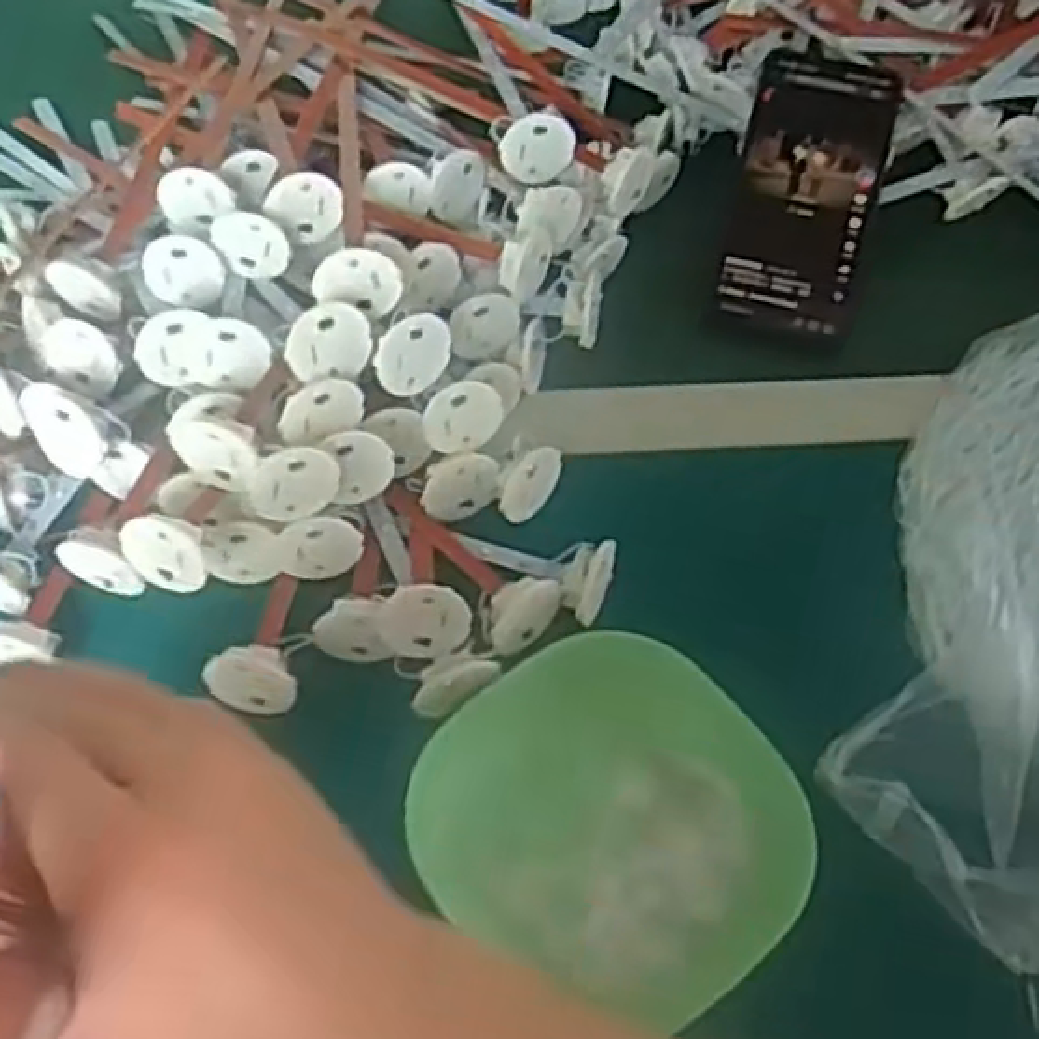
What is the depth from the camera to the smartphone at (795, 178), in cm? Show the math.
Edge pixels: (839, 58), (776, 337)
Actual size parallel to the image plane ~ 15.9 cm
Apparent size = sqrt((839 - 776)**2 + (337 - 58)**2) = 286 px
Focal length ~ 1150 px
Depth = focal length * actual size / apparent size = 1150 * 15.9 / 286 = 63.9 cm
